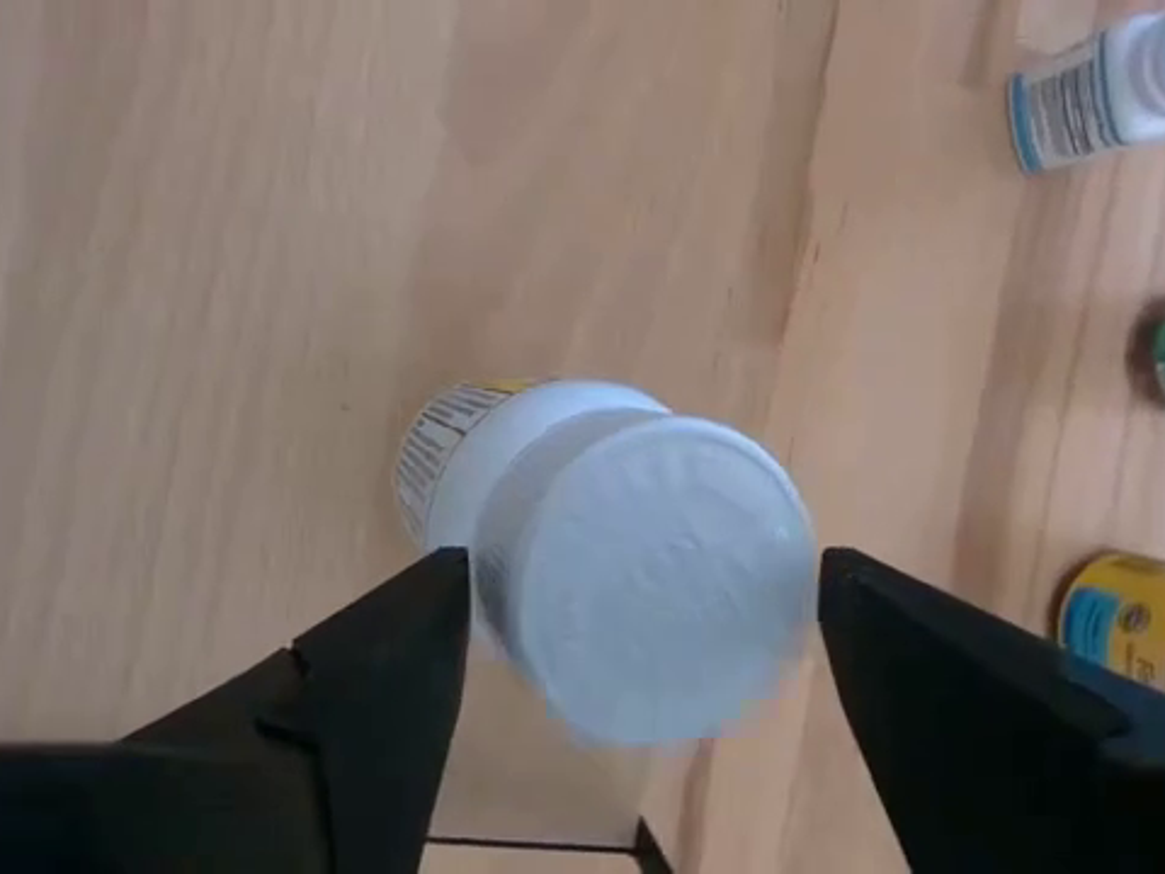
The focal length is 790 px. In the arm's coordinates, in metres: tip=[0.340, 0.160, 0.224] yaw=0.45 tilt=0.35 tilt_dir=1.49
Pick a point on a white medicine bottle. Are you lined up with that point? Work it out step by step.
White medicine bottle: at (1154, 74)
Where the gripper would land: (655, 575)
Gap right in the image ≈ 0.248 m
Gap up in the image ≈ 0.152 m
Image right, in the arm's axes = (cos(yaw), sin(yaw)) = (cos(0.45), sin(0.45)) = (0.900, 0.435)
Image up, in the arm's axes = (-sin(yaw), cos(yaw)) = (-0.435, 0.900)
Move = gap right × image right + gap up × image up = 0.248 × (0.900, 0.435) + 0.152 × (-0.435, 0.900) = (0.157, 0.245) m
Goal = tip + move = (0.340, 0.160) + (0.157, 0.245) = (0.497, 0.405) m
Length of the move = √(0.157² + 0.245²) = 0.291 m
Lined up (within 0.02 m)? 0.291 ≥ 0.02, so no
